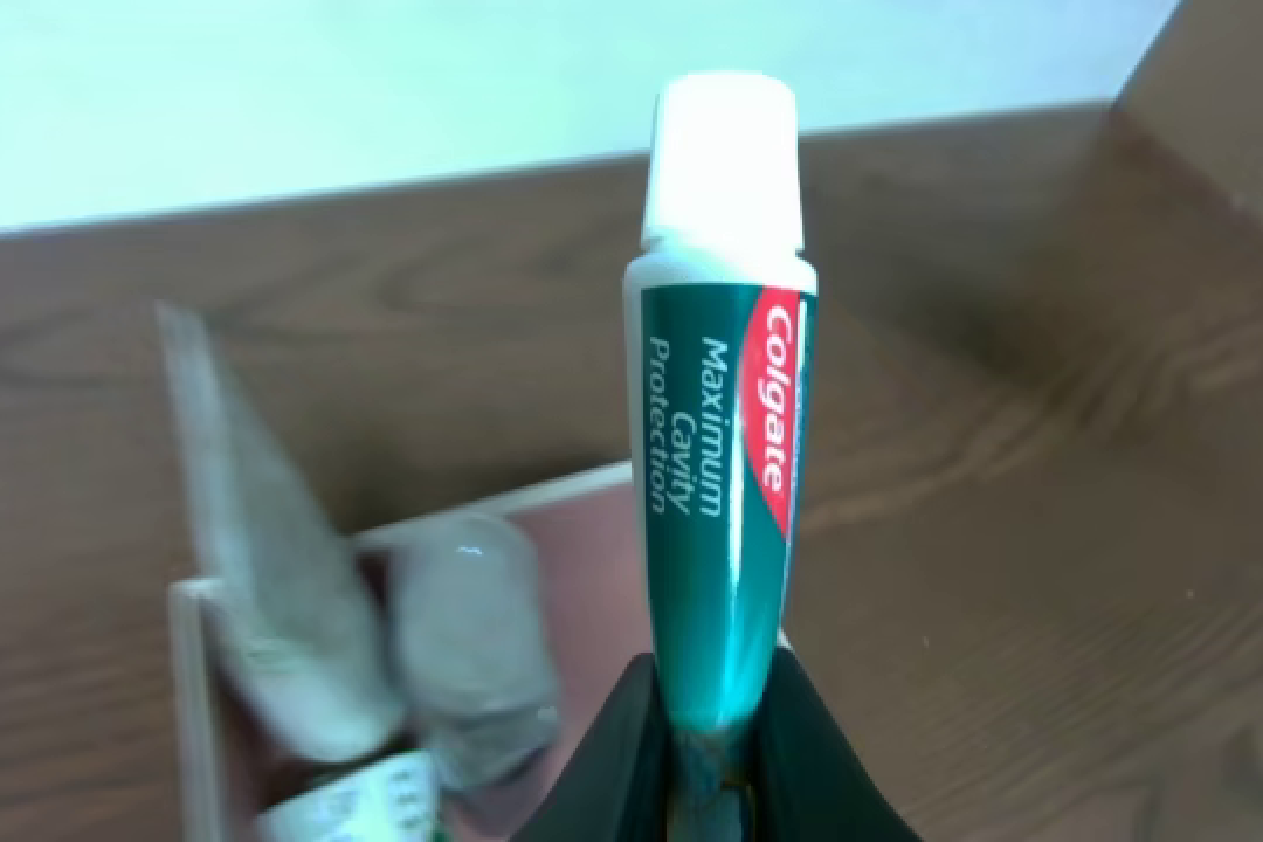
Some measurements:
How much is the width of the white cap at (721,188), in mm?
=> 16 mm
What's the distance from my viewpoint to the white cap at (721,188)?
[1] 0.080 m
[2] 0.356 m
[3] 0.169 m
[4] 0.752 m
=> [1] 0.080 m
